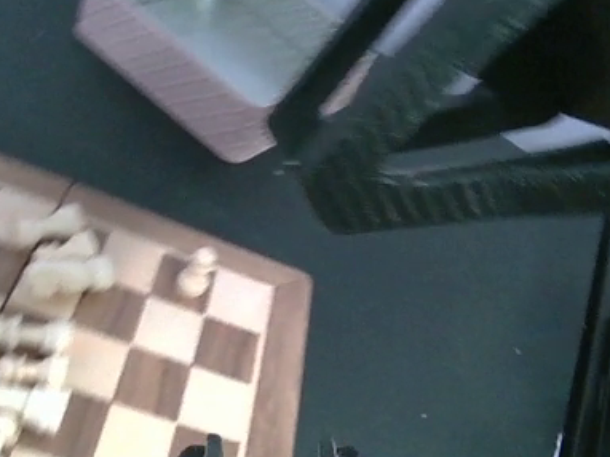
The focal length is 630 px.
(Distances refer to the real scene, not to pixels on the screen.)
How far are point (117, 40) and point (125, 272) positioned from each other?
0.212m

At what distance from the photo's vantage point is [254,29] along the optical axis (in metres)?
0.577

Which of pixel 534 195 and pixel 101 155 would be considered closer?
pixel 534 195

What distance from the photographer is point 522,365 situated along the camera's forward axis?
0.426 m

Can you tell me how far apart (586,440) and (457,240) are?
0.168m

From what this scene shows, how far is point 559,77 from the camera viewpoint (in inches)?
6.62

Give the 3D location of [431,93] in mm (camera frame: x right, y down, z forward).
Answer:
(21, -23, 109)

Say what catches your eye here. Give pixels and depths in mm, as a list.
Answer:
- board (291,357): 318 mm

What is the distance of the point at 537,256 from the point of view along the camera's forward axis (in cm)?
52.3

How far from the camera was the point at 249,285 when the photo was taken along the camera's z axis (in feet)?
1.109

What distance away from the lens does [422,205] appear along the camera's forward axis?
11.9 centimetres

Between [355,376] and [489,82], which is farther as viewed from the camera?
[355,376]

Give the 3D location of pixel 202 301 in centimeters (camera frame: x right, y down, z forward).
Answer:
(-5.3, 3.7, 31.7)

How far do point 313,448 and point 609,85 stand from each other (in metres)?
0.244

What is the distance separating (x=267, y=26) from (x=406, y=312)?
30.7 centimetres

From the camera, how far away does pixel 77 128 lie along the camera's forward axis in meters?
0.399

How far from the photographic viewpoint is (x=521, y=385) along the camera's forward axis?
0.412 metres

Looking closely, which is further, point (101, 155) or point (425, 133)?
point (101, 155)
